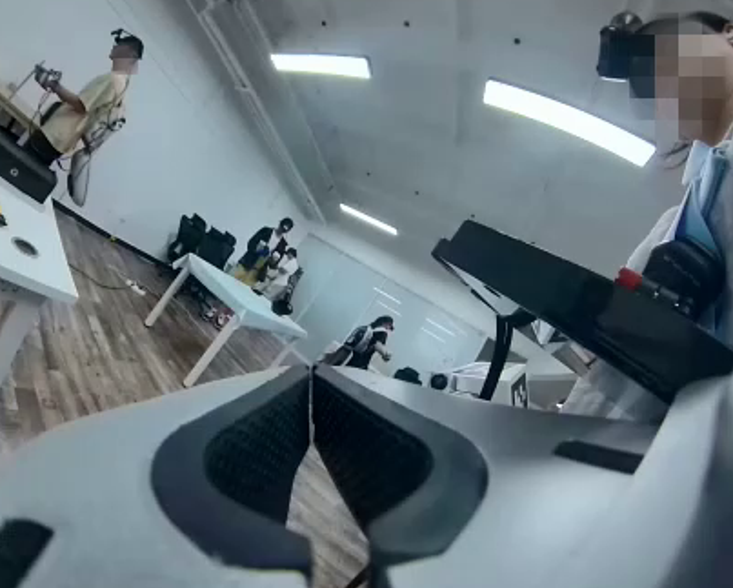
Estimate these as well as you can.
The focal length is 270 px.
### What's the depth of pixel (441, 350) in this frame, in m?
5.11 metres

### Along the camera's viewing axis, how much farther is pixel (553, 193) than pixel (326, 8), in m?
1.11 metres

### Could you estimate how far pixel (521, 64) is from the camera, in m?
1.81 metres

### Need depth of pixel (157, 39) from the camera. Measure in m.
1.63 metres

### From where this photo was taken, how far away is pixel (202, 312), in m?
3.07 metres

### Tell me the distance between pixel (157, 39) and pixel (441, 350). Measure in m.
6.27 metres

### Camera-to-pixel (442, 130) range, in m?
3.00 metres

